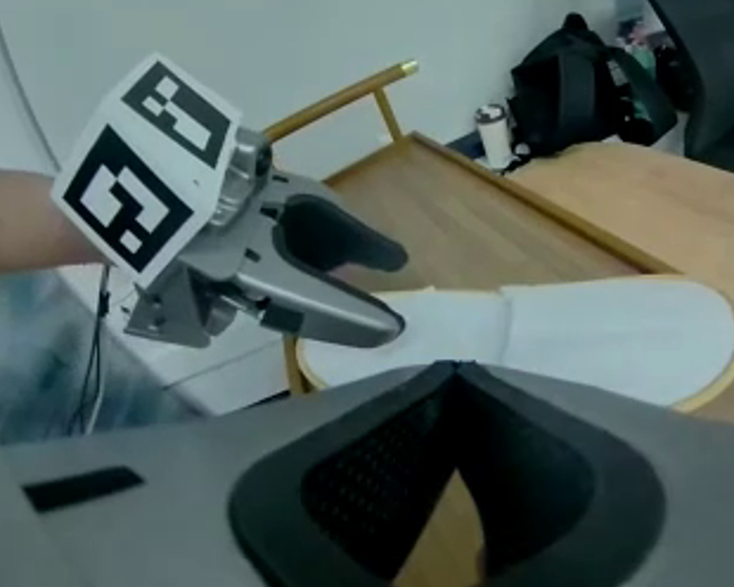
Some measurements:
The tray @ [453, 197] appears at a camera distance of 17 in.
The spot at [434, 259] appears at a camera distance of 15 in.
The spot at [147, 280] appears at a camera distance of 7 in.
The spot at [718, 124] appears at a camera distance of 21 in.
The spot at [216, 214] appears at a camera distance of 7 in.
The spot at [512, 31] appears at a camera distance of 30 in.
